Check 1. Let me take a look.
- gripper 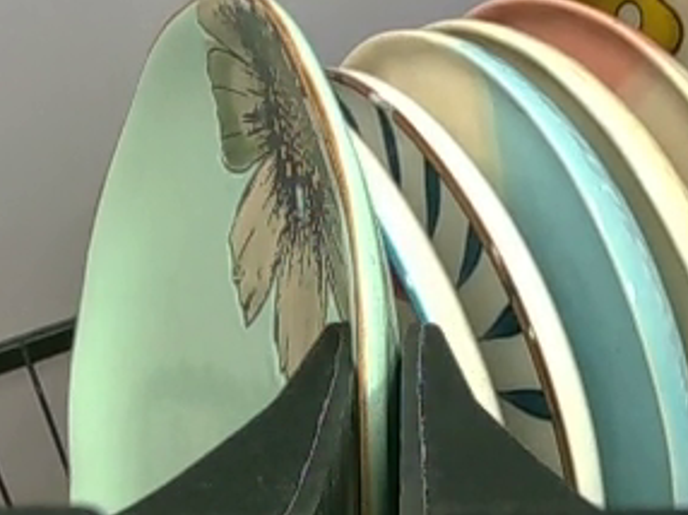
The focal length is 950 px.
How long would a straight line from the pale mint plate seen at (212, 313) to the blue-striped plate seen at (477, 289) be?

2.6 inches

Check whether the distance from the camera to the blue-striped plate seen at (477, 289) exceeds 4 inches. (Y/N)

Y

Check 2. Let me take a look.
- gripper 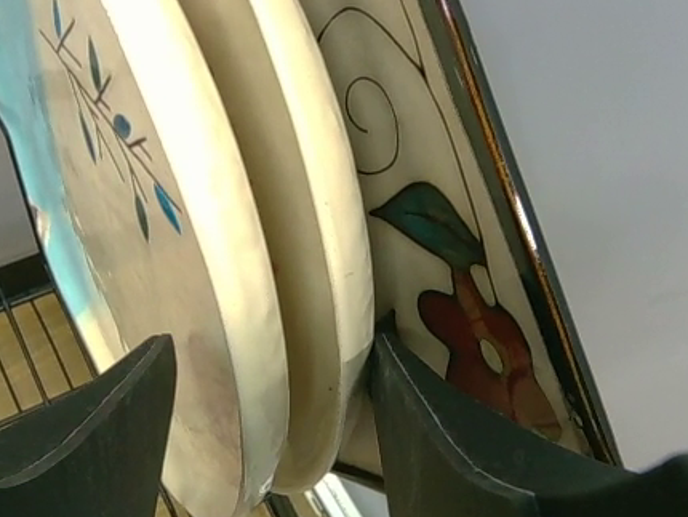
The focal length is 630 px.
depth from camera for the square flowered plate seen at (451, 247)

5.1 inches

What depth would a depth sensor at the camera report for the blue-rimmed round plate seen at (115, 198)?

6.9 inches

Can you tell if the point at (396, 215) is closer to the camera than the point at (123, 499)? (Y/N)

N

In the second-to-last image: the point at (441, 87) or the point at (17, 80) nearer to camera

the point at (441, 87)

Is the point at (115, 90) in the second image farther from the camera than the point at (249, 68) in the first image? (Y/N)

N

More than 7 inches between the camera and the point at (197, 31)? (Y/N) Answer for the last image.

N

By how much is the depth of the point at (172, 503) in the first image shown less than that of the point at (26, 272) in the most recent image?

13.6 inches

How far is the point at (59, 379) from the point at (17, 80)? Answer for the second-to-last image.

4.5 inches

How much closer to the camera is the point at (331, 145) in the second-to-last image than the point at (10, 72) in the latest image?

4.2 inches

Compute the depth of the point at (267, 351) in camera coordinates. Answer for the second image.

4.8 inches

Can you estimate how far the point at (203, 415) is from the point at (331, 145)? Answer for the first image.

5.0 inches

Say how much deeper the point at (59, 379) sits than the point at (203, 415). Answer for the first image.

5.3 inches

